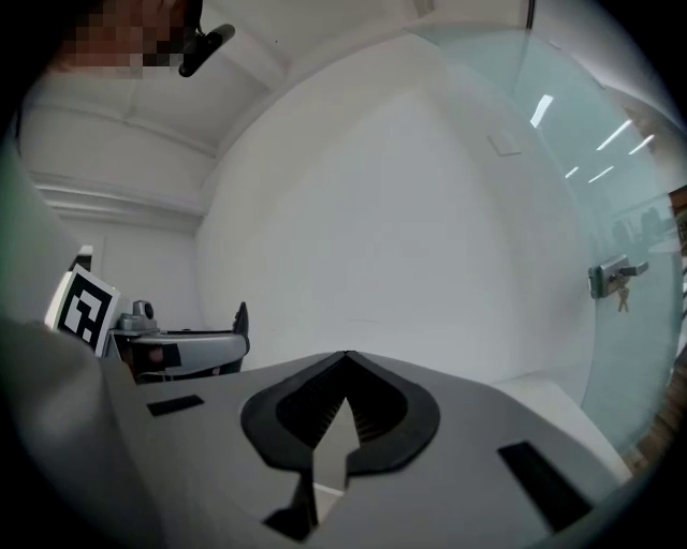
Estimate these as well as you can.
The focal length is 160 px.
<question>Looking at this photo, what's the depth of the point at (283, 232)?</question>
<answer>It's about 655 mm away.</answer>
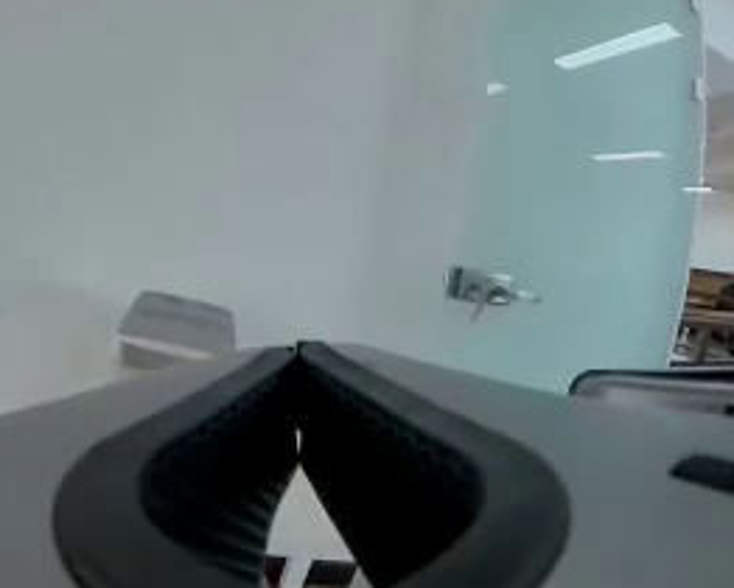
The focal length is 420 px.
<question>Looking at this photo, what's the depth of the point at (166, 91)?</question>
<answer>It's about 813 mm away.</answer>
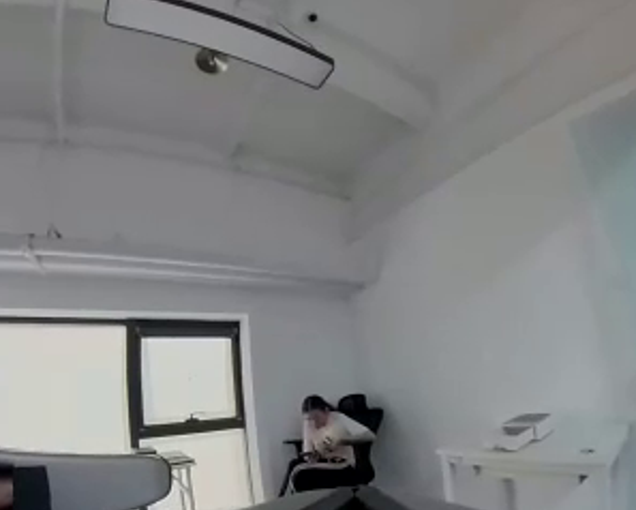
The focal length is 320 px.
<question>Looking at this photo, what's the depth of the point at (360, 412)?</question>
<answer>It's about 2358 mm away.</answer>
